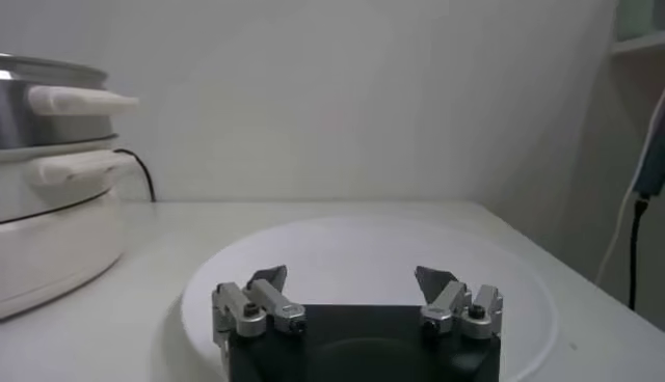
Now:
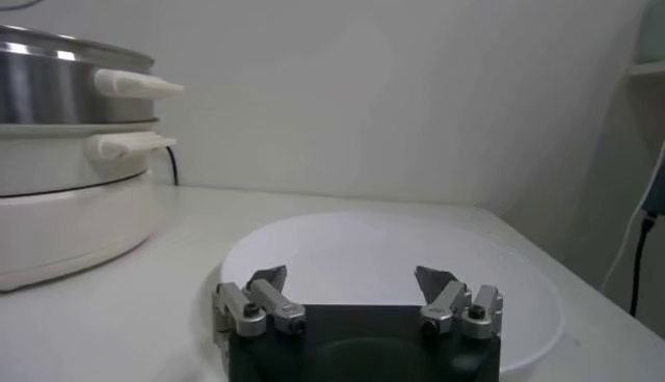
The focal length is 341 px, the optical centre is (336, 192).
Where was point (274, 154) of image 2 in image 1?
[253, 161]
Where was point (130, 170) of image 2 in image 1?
[86, 193]
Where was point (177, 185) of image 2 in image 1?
[153, 201]
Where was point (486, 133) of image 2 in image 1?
[470, 124]
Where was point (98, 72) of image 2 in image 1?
[32, 90]
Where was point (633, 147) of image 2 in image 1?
[620, 128]
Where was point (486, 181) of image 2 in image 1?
[474, 173]
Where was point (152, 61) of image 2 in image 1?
[103, 74]
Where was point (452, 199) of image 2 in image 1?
[440, 195]
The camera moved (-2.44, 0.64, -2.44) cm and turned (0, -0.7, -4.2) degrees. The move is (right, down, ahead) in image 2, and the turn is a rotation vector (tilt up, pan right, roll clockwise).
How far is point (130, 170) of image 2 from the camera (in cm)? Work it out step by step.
In image 1: (86, 193)
Lens distortion: small
Without the rotation = (86, 193) rotated by (0, 0.7, 4.2) degrees = (93, 175)
Shift in x = 93 − 130 = -37 px
Pixels from centre = 93 − 336 = -243 px
Depth = (focal length × move right − pixels from centre × move ahead) ÷ shift = (341 × (-2.44) − (-243) × (-2.44)) ÷ (-37) = (-832.04 − 592.92) ÷ (-37) = -1424.96 ÷ (-37) = 38.5 cm
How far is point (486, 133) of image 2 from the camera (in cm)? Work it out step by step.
In image 1: (470, 124)
Lens distortion: small
Without the rotation = (470, 124) rotated by (0, 0.7, 4.2) degrees = (479, 134)
Shift in x = 479 − 486 = -7 px, too small to triangulate
Estimated depth ≈ 67.0 cm
